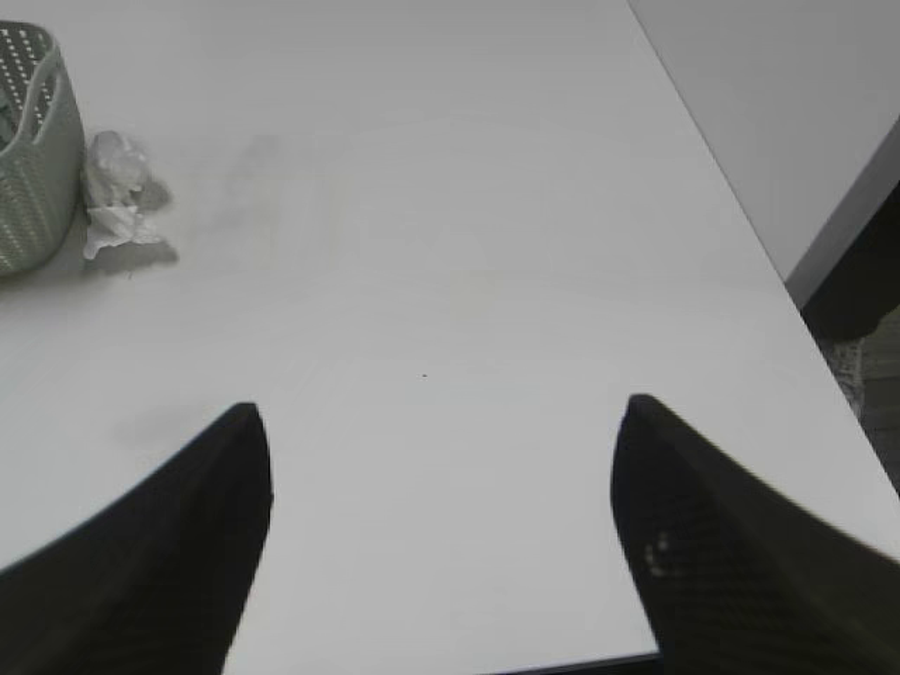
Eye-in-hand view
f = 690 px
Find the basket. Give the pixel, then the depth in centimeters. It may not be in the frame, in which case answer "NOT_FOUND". <26, 169>, 36.7 cm
